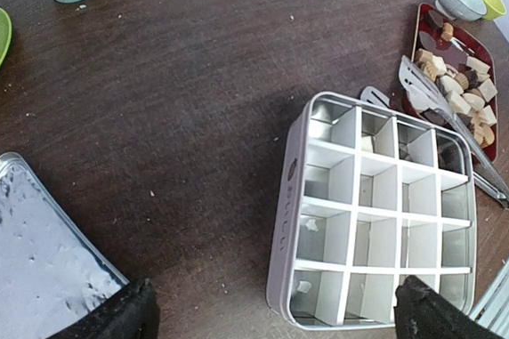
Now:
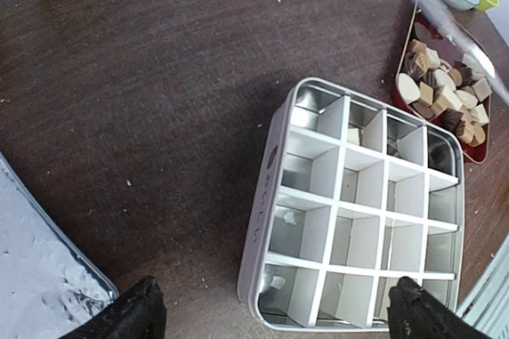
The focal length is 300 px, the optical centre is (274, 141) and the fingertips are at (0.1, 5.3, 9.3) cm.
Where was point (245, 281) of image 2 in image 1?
[275, 287]
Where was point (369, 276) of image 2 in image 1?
[390, 274]
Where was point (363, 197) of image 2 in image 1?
[379, 201]
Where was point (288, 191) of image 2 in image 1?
[310, 200]
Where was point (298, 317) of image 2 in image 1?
[326, 317]
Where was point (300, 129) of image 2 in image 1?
[316, 141]
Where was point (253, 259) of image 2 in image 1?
[281, 266]
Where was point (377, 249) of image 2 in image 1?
[396, 249]
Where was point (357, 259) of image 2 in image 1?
[377, 259]
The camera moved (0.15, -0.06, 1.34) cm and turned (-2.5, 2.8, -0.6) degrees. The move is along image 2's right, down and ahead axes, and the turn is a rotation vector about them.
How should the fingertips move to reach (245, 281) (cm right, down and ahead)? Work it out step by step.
In image 1: (275, 287)
Lens distortion: too large to triangulate
Estimated depth ≈ 19.2 cm
Right of the camera ≈ -2.0 cm
Down from the camera ≈ 9.7 cm
Offset = (right, down, depth) - fingertips = (-2.0, 9.7, 19.2) - (0.1, 5.3, 9.3) = (-2.1, 4.4, 9.9) cm
Is that point where the fingertips would close? no
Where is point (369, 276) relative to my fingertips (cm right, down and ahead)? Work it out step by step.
In image 1: (390, 274)
Lens distortion: too large to triangulate
Estimated depth ≈ 19.9 cm
Right of the camera ≈ 7.1 cm
Down from the camera ≈ 10.0 cm
Offset = (right, down, depth) - fingertips = (7.1, 10.0, 19.9) - (0.1, 5.3, 9.3) = (7.0, 4.7, 10.6) cm
Is that point where the fingertips would close? no
